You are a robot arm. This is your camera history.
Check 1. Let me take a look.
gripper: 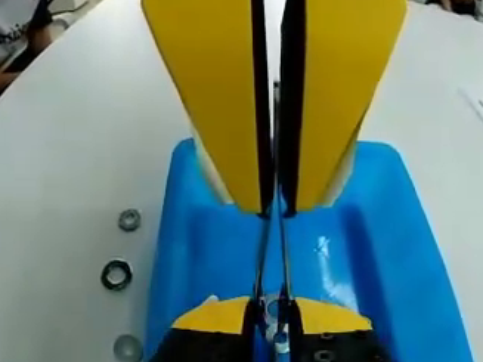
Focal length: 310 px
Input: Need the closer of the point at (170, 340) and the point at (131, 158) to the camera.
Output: point at (170, 340)
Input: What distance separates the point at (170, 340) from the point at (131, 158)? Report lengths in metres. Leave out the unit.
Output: 0.169
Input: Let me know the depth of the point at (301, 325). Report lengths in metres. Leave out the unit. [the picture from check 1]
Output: 0.085
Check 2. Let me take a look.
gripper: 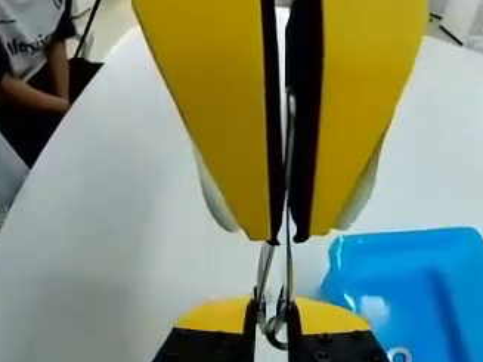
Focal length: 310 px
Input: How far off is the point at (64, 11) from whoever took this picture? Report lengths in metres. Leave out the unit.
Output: 0.660
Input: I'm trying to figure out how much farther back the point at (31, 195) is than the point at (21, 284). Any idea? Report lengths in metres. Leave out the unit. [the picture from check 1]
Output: 0.045
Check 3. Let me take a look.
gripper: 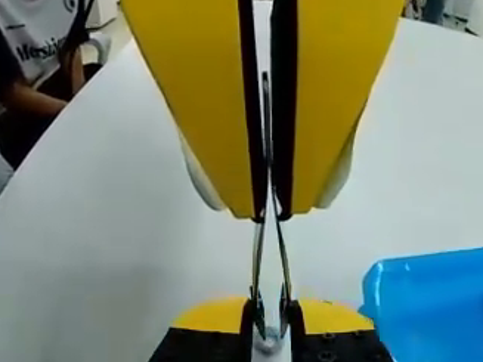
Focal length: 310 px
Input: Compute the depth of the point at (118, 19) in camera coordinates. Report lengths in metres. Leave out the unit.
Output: 3.004
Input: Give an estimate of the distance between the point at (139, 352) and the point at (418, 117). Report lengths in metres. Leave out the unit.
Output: 0.316
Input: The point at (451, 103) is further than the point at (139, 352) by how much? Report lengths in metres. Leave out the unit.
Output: 0.169
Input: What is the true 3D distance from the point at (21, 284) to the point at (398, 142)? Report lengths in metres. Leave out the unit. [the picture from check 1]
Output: 0.304
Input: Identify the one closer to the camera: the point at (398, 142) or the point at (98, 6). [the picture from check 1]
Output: point at (398, 142)
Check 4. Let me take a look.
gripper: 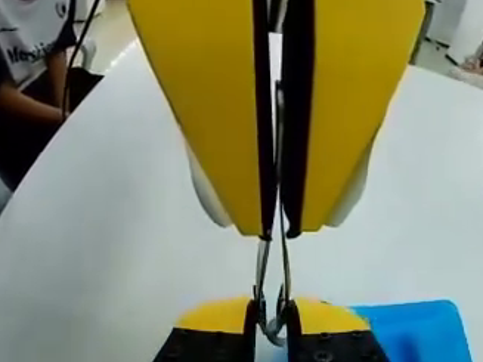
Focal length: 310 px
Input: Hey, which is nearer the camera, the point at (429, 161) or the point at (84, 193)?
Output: point at (84, 193)
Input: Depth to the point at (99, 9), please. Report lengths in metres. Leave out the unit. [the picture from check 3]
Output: 2.673
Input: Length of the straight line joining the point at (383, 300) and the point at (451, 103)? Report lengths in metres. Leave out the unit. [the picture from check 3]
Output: 0.315
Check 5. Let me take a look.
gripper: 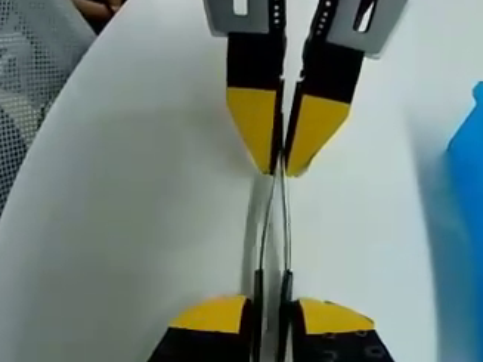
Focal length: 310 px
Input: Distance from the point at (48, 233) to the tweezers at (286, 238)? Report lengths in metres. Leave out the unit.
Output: 0.126
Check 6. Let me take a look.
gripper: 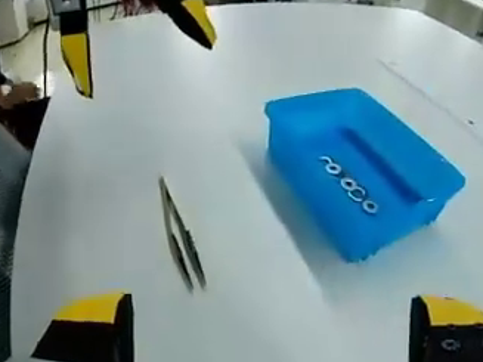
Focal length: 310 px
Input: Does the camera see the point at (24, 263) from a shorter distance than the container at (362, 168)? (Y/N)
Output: Y
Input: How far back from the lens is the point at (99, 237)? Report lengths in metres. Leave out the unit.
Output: 0.244
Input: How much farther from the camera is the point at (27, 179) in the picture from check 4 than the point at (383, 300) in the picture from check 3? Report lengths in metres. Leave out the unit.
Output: 0.170
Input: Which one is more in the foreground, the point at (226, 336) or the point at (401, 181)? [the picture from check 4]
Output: point at (226, 336)
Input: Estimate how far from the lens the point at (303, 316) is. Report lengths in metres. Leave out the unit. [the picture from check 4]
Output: 0.092
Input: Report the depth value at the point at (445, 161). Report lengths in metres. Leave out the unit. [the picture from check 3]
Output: 0.234
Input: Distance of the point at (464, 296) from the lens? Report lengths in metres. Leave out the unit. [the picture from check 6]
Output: 0.194
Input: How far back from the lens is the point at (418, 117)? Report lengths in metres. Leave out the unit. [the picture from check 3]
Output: 0.282
